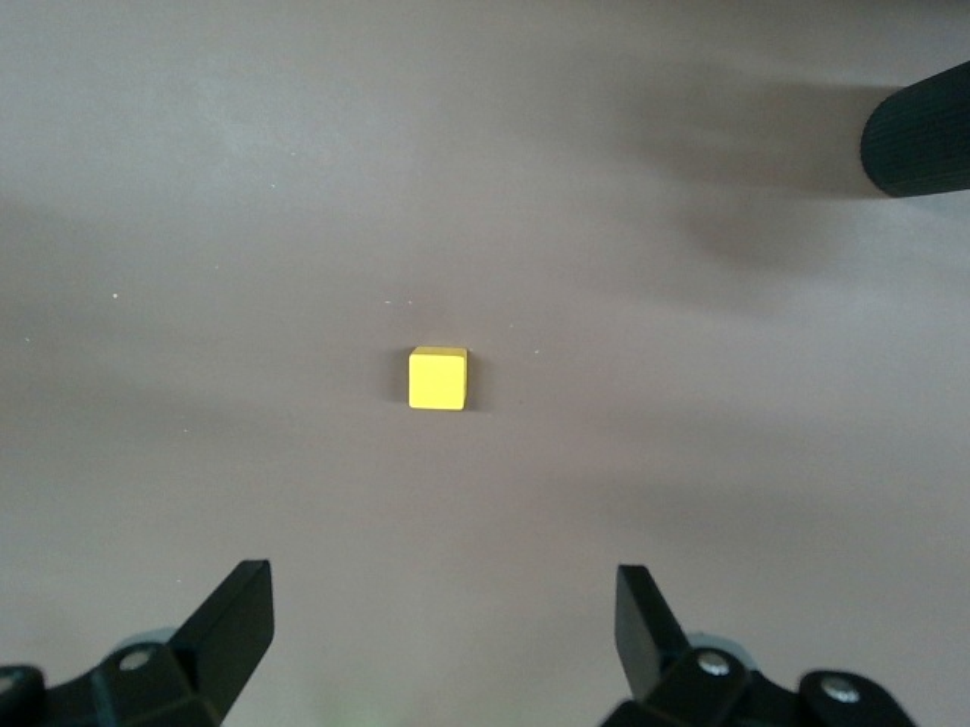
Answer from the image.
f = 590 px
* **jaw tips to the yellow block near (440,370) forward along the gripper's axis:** 362 mm
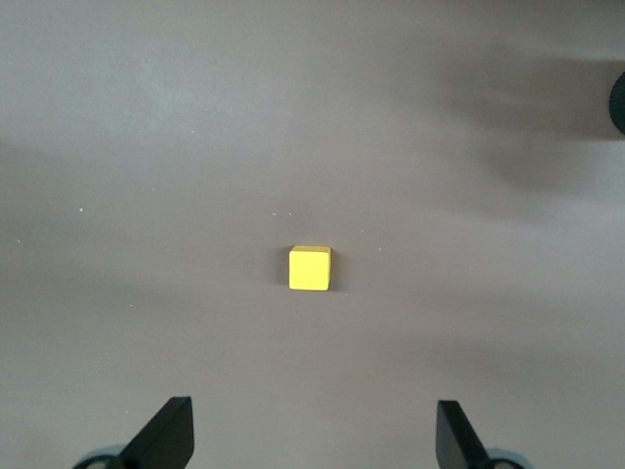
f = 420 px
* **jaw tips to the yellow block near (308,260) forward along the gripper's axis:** 363 mm
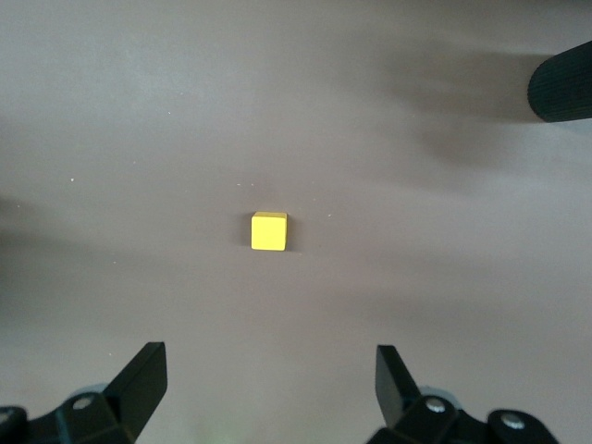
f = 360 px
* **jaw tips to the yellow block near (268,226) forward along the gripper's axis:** 361 mm
